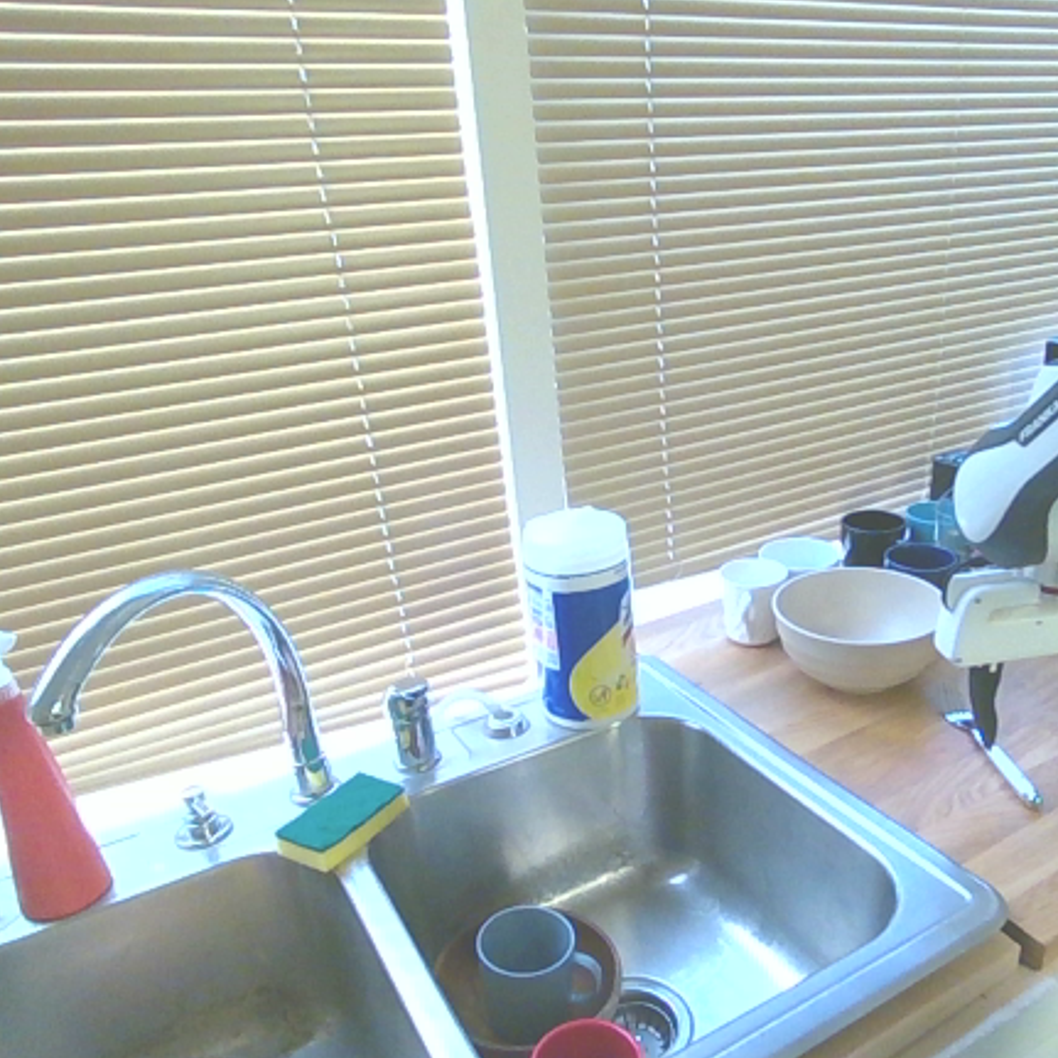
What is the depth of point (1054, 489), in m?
0.612
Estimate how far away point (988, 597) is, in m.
0.796
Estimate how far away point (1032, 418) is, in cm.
61.8
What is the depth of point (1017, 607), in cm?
80.9
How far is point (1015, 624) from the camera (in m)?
0.813
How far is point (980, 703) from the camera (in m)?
0.857
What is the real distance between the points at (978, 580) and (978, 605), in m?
0.021
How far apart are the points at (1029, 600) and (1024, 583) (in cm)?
1.7
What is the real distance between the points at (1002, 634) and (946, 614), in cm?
5.1
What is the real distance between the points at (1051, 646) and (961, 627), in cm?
9.2
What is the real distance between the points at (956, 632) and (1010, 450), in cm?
20.9
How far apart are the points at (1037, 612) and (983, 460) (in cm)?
20.8
